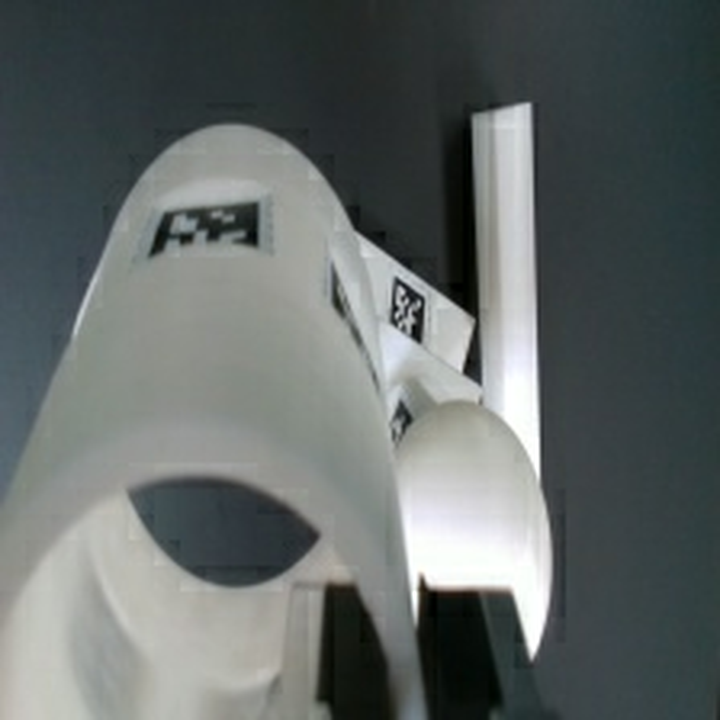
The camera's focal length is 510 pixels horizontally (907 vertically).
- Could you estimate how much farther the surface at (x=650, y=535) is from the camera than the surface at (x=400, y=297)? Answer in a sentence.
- The depth of the surface at (x=650, y=535) exceeds that of the surface at (x=400, y=297) by 7.6 centimetres.
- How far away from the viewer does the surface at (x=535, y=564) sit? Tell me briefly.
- The surface at (x=535, y=564) sits 17.0 centimetres from the camera.
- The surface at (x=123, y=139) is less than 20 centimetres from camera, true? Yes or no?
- No
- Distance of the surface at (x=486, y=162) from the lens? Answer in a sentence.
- The distance between the lens and the surface at (x=486, y=162) is 27.5 centimetres.
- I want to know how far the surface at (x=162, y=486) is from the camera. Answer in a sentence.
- Relative to the camera, the surface at (x=162, y=486) sits at a depth of 28.1 centimetres.
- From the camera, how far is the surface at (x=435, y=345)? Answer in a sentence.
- The camera sees the surface at (x=435, y=345) at a depth of 29.1 centimetres.
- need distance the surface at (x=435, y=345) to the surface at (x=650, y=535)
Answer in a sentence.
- The distance from the surface at (x=435, y=345) to the surface at (x=650, y=535) is 18.5 centimetres.
